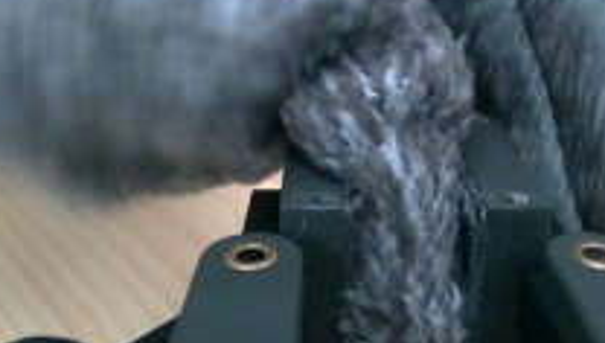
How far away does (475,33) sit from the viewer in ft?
0.28

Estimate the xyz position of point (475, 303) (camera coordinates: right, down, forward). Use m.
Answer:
(0.021, 0.016, 0.078)

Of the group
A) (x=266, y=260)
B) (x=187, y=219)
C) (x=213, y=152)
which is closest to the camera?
(x=266, y=260)

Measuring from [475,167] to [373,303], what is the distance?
0.02 metres

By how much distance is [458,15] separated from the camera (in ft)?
0.28

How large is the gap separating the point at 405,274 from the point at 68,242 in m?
0.18

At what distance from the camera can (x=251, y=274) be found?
0.07 meters

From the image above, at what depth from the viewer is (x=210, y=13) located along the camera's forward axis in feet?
0.27

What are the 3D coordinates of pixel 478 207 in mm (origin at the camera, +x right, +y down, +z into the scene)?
(22, 4, 77)

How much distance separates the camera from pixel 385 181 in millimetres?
79

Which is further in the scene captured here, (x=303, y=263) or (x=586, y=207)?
(x=586, y=207)

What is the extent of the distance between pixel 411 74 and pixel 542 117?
2.4cm

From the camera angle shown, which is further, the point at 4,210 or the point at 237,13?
the point at 4,210

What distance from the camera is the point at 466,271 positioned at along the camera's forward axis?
0.261 ft

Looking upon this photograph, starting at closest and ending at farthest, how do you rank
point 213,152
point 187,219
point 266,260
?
1. point 266,260
2. point 213,152
3. point 187,219

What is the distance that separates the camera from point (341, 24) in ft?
0.27

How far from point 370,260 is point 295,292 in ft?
0.05

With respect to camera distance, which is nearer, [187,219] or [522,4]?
[522,4]

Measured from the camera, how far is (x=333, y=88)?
0.274ft

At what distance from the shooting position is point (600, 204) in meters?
0.09

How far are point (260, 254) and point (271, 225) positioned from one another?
1.3 cm

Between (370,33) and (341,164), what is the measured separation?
0.058 ft

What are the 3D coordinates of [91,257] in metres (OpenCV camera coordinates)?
(-0.072, 0.029, 0.223)
